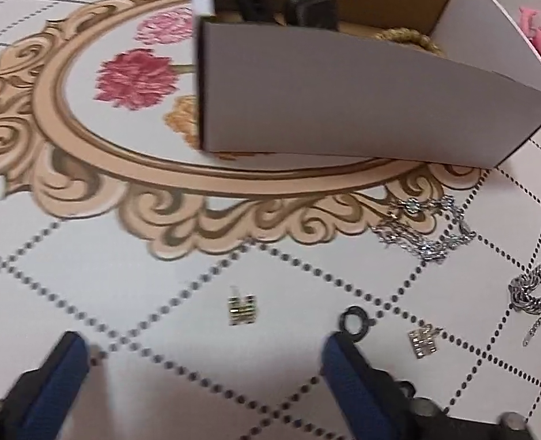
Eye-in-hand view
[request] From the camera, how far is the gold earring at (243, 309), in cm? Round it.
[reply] Approximately 13 centimetres.
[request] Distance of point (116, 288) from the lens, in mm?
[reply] Approximately 123 millimetres.
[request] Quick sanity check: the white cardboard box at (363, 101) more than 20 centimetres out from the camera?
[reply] No.
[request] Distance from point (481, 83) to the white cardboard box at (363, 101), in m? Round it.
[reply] Approximately 0.05 metres.
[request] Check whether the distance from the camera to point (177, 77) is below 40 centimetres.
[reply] Yes.
